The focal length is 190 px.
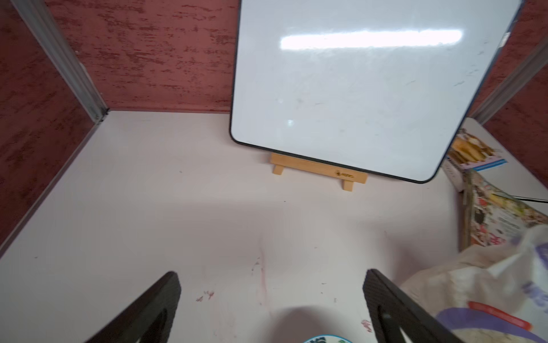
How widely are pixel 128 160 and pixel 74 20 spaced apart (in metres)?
0.295

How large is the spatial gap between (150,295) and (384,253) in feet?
1.217

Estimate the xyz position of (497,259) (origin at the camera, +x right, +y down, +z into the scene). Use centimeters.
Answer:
(22.9, 8.5, 19.5)

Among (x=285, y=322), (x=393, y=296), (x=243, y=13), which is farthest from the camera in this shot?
(x=243, y=13)

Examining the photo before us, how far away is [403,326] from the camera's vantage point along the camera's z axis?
0.226 ft

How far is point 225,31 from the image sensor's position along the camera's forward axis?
0.434 metres

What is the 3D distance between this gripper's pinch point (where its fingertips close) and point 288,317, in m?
0.227

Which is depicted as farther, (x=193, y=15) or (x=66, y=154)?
(x=66, y=154)

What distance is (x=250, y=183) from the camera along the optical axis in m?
0.405

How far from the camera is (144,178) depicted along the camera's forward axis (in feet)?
1.290

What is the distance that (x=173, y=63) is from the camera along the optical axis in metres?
0.477

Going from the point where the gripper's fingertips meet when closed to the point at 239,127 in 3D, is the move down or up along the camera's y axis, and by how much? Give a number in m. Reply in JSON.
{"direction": "up", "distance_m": 0.133}

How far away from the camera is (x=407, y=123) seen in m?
0.348

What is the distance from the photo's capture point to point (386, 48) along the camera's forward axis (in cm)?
31.3

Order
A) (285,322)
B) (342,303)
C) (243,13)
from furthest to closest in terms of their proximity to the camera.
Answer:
(243,13) → (342,303) → (285,322)

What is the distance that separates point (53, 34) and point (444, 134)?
80.2cm

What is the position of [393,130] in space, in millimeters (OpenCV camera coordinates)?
(224, -70, 354)

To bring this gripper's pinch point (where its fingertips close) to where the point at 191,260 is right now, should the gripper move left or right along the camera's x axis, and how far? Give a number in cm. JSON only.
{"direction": "left", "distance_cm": 12.7}

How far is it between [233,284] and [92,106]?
1.883 ft

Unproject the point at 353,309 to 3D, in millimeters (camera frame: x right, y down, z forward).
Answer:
(120, 192, 283)

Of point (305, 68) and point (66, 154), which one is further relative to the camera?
point (66, 154)

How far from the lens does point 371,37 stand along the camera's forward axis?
12.20 inches

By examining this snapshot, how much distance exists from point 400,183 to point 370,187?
0.253ft

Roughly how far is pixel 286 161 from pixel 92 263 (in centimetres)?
34.7

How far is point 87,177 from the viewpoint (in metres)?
0.383

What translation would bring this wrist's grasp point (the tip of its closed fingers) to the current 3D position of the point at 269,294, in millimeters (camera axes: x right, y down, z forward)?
(-5, 122, 191)

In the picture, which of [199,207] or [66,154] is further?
[66,154]
